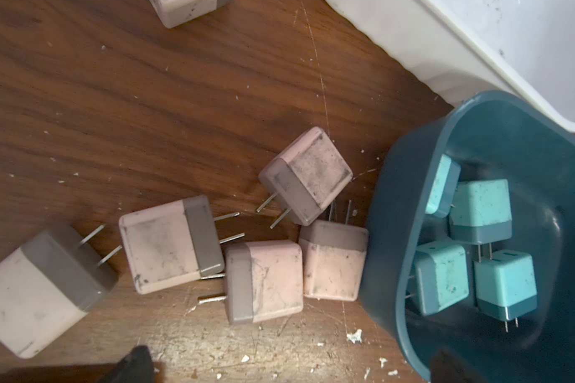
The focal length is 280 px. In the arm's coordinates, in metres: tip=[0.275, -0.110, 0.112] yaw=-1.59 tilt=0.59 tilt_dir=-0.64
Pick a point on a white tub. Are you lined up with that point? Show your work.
White tub: at (506, 5)
Where the gripper would land: (243, 283)
Offset right in the picture ≈ 0.235 m
Offset up in the picture ≈ 0.200 m
Picture right, in the arm's axes = (cos(yaw), sin(yaw)) = (cos(-1.59), sin(-1.59)) = (-0.019, -1.000)
Picture up, in the arm's axes = (-sin(yaw), cos(yaw)) = (1.000, -0.019)
Move = offset right * picture right + offset up * picture up = 0.235 * (-0.019, -1.000) + 0.200 * (1.000, -0.019) = (0.196, -0.239) m
Goal = tip + move = (0.275, -0.110) + (0.196, -0.239) = (0.471, -0.349) m
Length of the move = sqrt(0.196^2 + (-0.239)^2) = 0.309 m
Lined up (within 0.02 m)? 0.309 >= 0.02, so no
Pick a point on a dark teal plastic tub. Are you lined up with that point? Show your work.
Dark teal plastic tub: at (562, 362)
Where the gripper would land: (243, 283)
Offset right in the picture ≈ 0.275 m
Offset up in the picture ≈ -0.092 m
Picture right, in the arm's axes = (cos(yaw), sin(yaw)) = (cos(-1.59), sin(-1.59)) = (-0.019, -1.000)
Picture up, in the arm's axes = (-sin(yaw), cos(yaw)) = (1.000, -0.019)
Move = offset right * picture right + offset up * picture up = 0.275 * (-0.019, -1.000) + (-0.092) * (1.000, -0.019) = (-0.097, -0.273) m
Goal = tip + move = (0.275, -0.110) + (-0.097, -0.273) = (0.178, -0.383) m
Length of the move = sqrt((-0.097)^2 + (-0.273)^2) = 0.290 m
Lined up (within 0.02 m)? 0.290 >= 0.02, so no
